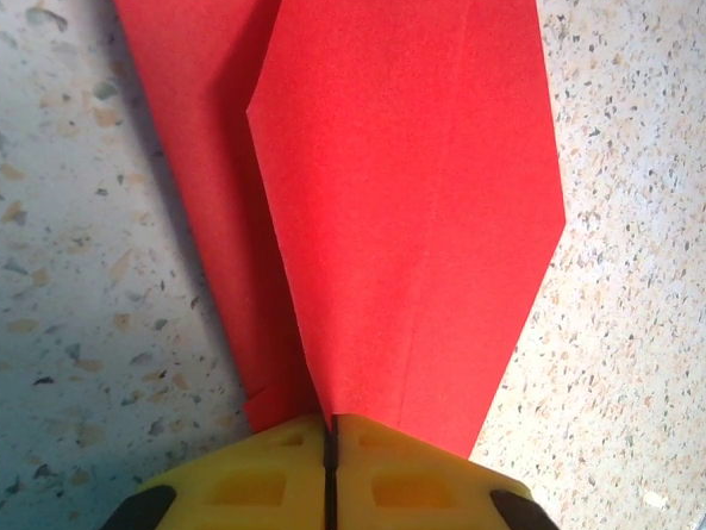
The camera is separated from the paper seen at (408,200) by 99mm.
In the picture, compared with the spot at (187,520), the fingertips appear higher.
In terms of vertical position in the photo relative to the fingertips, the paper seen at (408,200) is further up.
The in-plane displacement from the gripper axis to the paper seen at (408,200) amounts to 16mm right and 41mm up.
